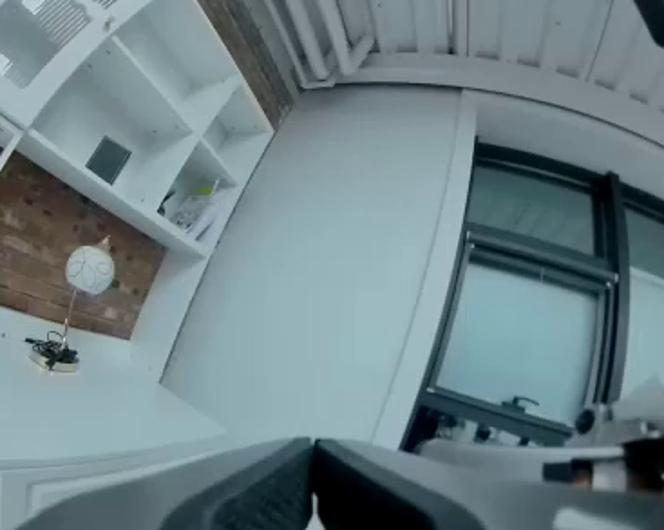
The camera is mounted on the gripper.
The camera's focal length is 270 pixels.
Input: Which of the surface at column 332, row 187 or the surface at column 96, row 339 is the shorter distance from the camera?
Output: surface at column 96, row 339
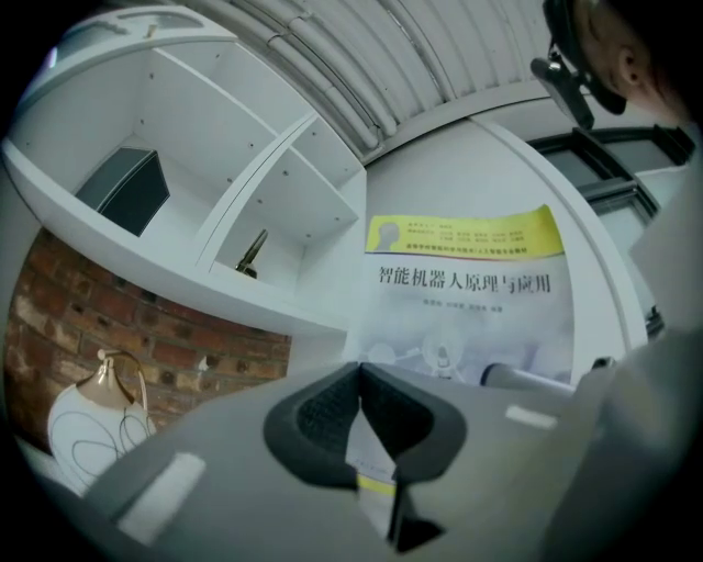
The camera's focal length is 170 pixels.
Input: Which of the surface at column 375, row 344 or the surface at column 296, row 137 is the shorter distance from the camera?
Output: surface at column 375, row 344
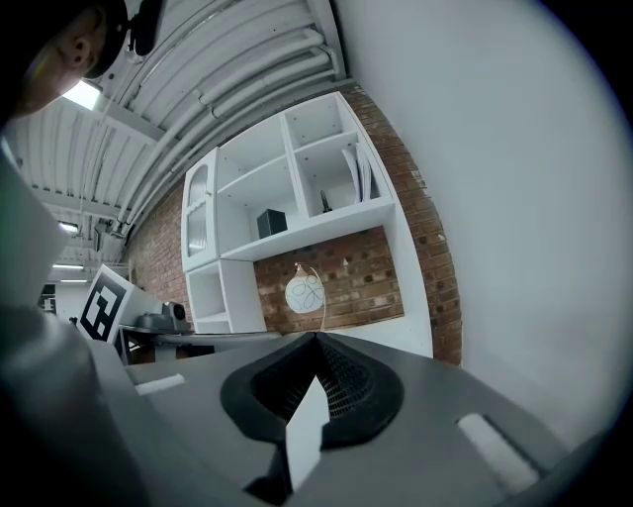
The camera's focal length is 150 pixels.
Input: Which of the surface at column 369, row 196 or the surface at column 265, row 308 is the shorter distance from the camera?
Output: surface at column 369, row 196
